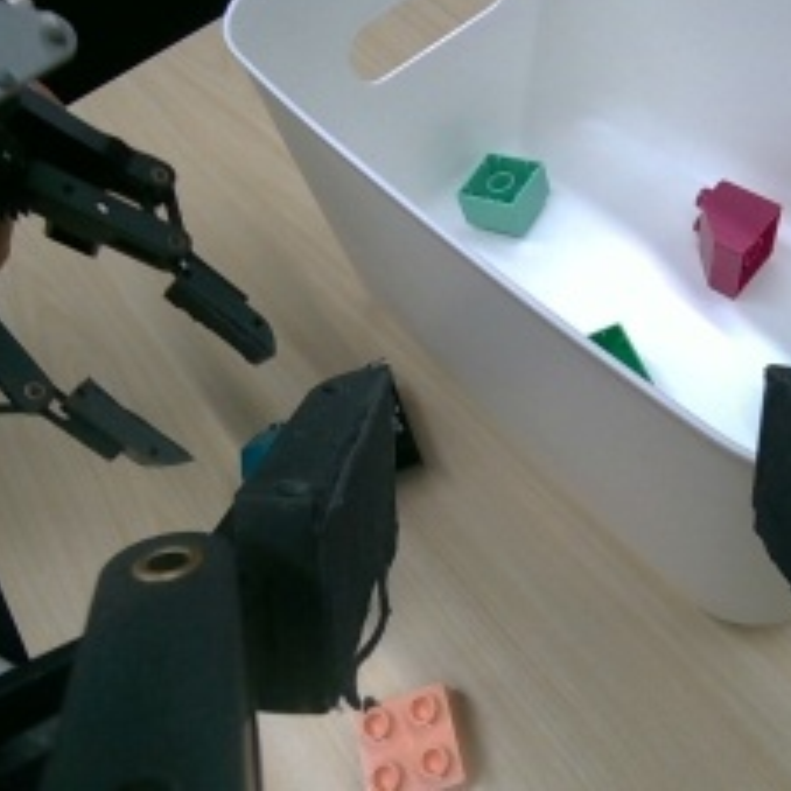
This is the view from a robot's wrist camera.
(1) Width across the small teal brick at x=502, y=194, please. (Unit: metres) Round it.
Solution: Approx. 0.04m.
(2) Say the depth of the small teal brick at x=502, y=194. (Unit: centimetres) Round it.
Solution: Approx. 36cm.
